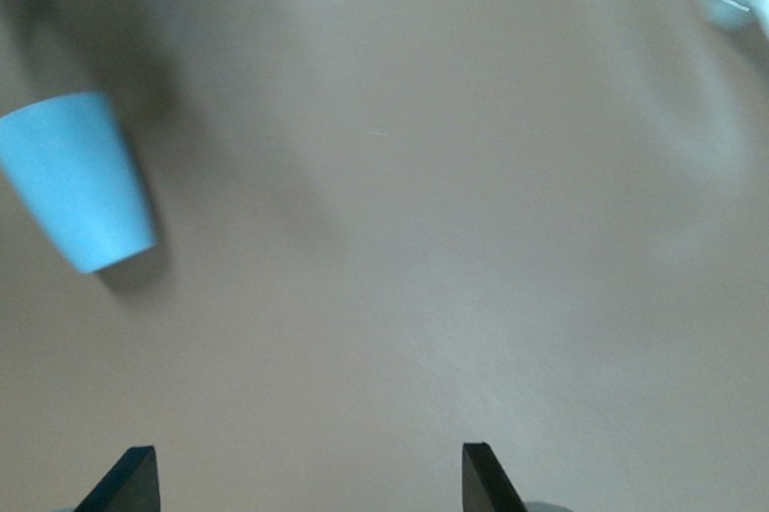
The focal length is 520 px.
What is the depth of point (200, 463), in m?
0.41
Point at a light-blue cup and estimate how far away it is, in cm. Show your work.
Pixel: (58, 148)
Endpoints: (39, 103), (108, 264)
Size in pixels = √((108 − 39)² + (264 − 103)²) = 175 px
Real size ≈ 10.7 cm
Distance = focal length × real size / size in pixels = 520 × 10.7 / 175 = 31.8 cm
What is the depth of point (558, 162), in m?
0.38
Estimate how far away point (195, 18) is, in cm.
37.2
